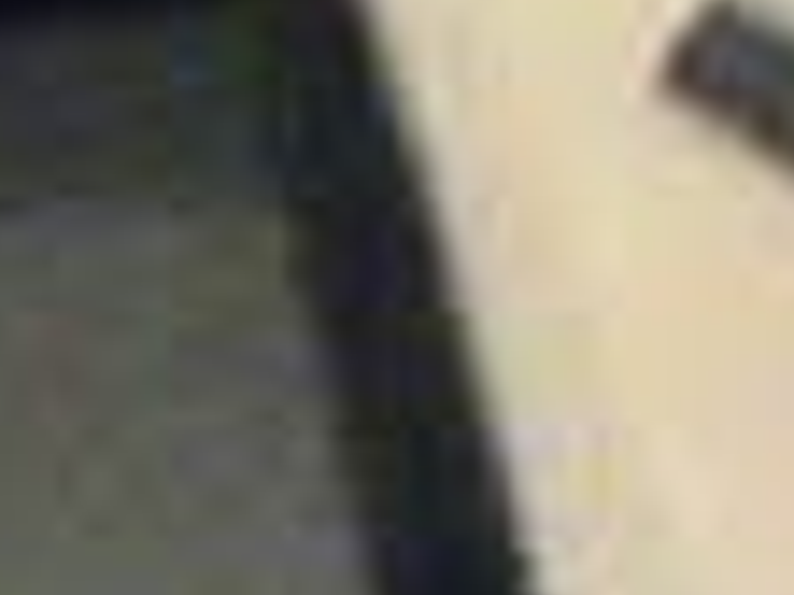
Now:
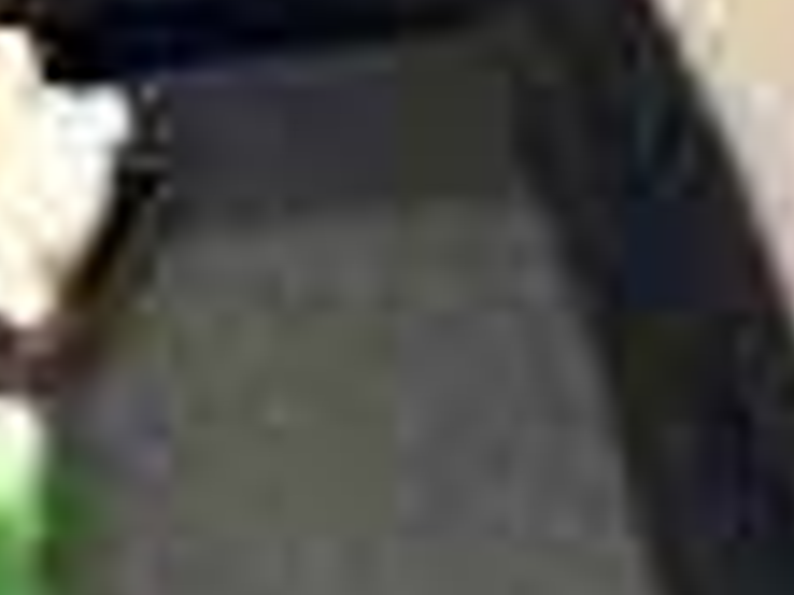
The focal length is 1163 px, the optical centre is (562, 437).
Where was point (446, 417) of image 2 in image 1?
[170, 424]
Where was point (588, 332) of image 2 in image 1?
[315, 337]
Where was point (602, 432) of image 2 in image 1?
[323, 441]
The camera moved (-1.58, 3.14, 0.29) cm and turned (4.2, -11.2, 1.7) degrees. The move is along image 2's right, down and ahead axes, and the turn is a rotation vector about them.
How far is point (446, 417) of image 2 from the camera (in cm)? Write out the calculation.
Match in image 1: (170, 424)
Lens distortion: too large to triangulate
Depth ≈ 37.1 cm
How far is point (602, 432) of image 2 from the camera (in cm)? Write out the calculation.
Match in image 1: (323, 441)
Lens distortion: small
With the camera's turn undone = (323, 441) rotated by (-4.2, 11.2, -1.7) degrees = (555, 529)
Disparity in y = 529 - 432 = 97 px
Pixels from centre = 529 - 437 = 92 px
Depth = (focal length × move down - pixels from centre × move ahead) / disparity = (1163 × 3.14 - 92 × 0.29) / 97 = (3651.82 - 26.68) / 97 = 3625.14 / 97 = 37.4 cm
